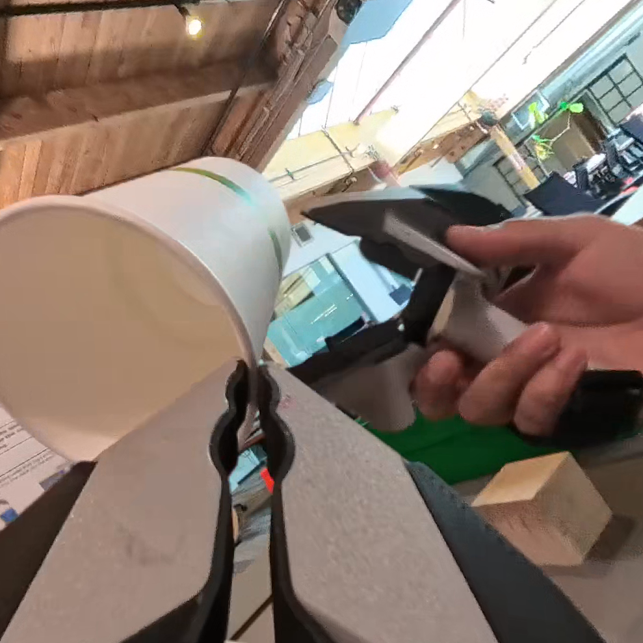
Q: What distance is the point at (129, 19) from the camera at, in mm? Number only.
A: 3739
Q: As seen in the photo, which lies farther from the camera: the point at (194, 192) or the point at (411, 528)?
A: point at (194, 192)
Q: Figure out the depth difference between the point at (246, 551) and the closer point at (58, 535)
Answer in mm. Number only.
A: 2620
Q: Need to know the nearer one: the point at (164, 448) or the point at (246, 179).
A: point at (164, 448)
